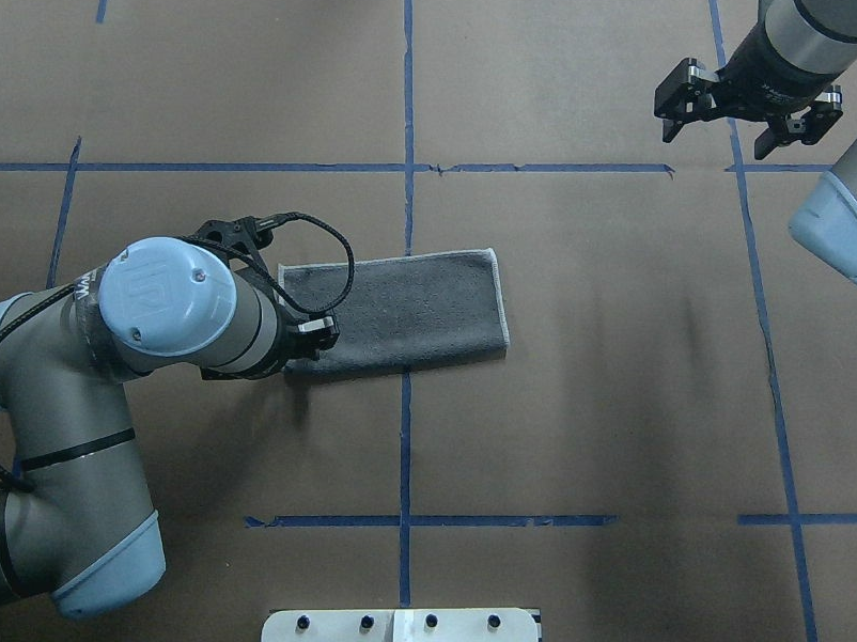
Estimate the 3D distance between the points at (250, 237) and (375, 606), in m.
0.376
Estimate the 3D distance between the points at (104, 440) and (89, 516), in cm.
4.9
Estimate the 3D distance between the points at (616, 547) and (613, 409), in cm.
13.7
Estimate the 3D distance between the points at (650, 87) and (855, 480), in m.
0.501
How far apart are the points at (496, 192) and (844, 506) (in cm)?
49.4
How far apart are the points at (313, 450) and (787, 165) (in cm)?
64.8
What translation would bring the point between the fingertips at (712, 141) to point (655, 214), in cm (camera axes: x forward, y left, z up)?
14.9, 1.0, -6.3
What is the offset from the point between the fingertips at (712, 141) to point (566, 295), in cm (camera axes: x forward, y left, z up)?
10.6, 12.3, -15.6
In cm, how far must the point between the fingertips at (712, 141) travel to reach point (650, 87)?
22.8
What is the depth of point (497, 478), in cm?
76.8
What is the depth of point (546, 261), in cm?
85.5
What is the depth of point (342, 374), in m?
0.807
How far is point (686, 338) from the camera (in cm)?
82.6
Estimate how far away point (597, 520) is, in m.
0.759
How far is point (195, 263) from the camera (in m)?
0.481
